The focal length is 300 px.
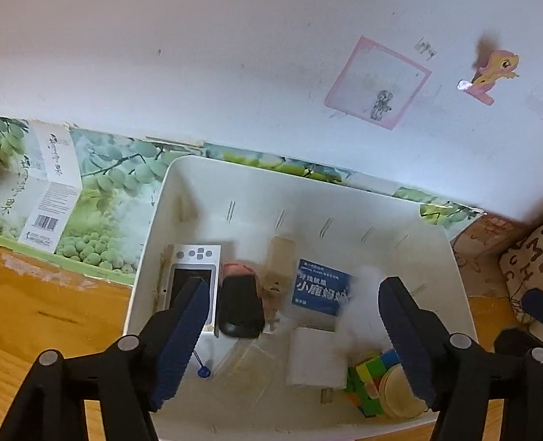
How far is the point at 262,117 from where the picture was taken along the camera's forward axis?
251 mm

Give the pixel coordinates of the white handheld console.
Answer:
[193, 284]

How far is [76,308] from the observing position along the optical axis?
24.3 centimetres

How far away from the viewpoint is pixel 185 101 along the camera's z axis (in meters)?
0.238

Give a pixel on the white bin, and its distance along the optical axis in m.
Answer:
(451, 269), 0.289 m

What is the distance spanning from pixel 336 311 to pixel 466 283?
0.266 meters

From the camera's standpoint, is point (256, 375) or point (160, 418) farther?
point (256, 375)

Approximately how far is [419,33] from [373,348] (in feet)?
0.947

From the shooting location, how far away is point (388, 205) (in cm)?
33.0

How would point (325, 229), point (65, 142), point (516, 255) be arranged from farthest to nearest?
1. point (516, 255)
2. point (325, 229)
3. point (65, 142)

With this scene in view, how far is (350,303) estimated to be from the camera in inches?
11.34

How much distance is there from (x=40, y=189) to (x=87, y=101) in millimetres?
159

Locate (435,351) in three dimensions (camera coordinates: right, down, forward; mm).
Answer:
(47, 39, 72)

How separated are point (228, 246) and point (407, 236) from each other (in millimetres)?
231

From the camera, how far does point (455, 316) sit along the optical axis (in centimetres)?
26.6

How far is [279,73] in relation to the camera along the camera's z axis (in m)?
0.218

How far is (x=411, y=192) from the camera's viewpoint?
1.049 feet

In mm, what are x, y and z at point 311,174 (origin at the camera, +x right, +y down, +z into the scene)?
(41, -48, 304)

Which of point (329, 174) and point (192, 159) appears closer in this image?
point (192, 159)
